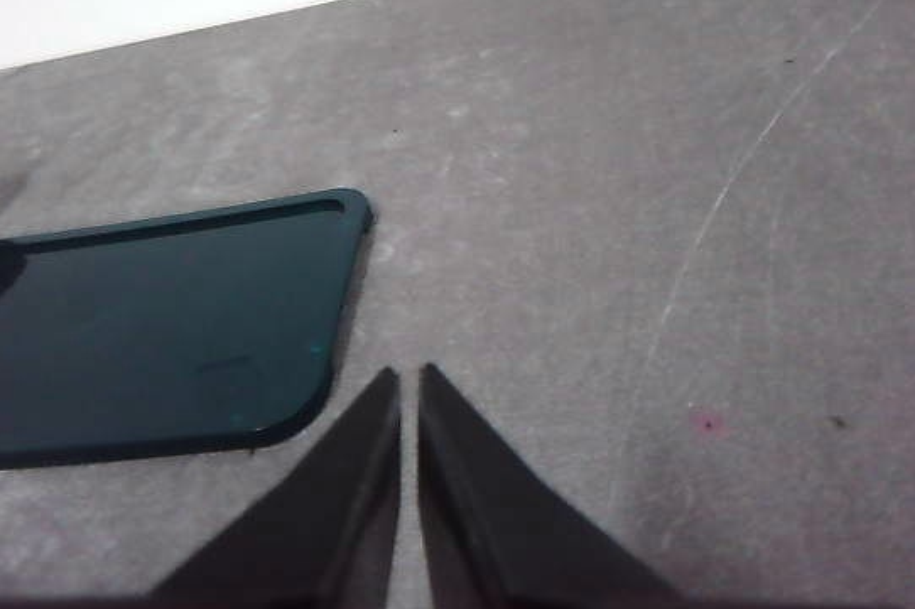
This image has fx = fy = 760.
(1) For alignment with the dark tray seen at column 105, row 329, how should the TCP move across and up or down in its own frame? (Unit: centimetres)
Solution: Left: 14.2 centimetres, then down: 11.2 centimetres.
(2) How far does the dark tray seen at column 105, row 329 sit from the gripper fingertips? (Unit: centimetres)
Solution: 27.9 centimetres.
